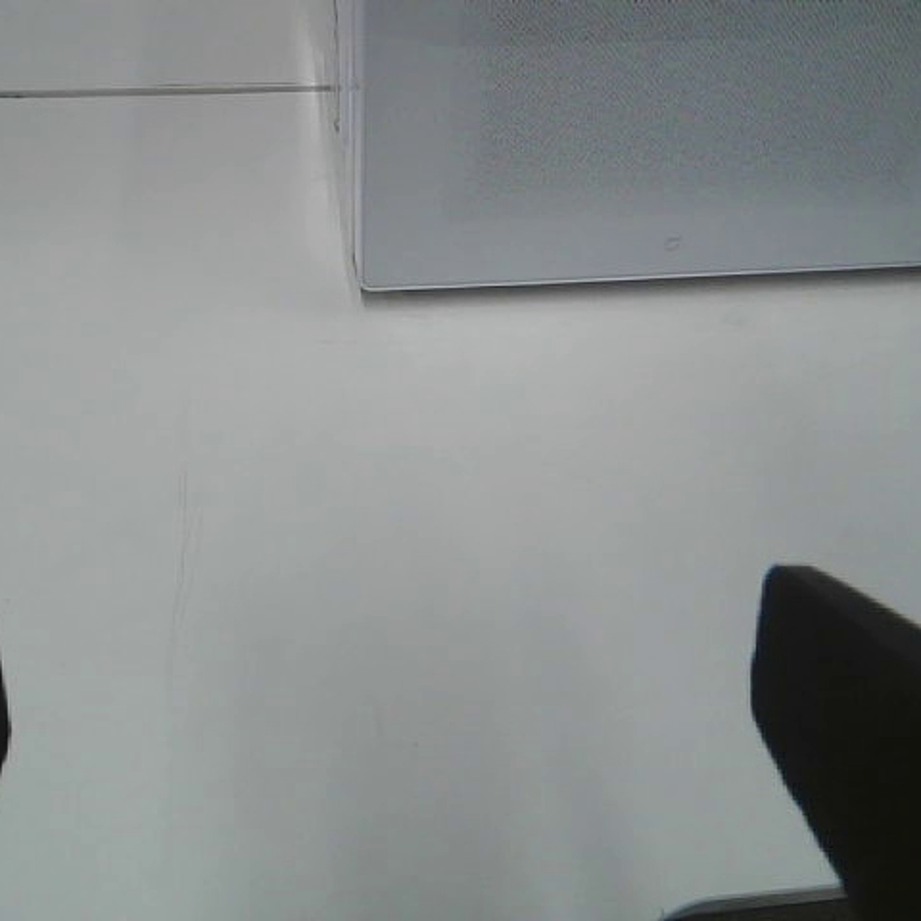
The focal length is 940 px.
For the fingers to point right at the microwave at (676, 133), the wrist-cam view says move up.
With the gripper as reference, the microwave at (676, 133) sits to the right.
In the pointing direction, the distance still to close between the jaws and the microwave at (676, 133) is 40.1 centimeters.
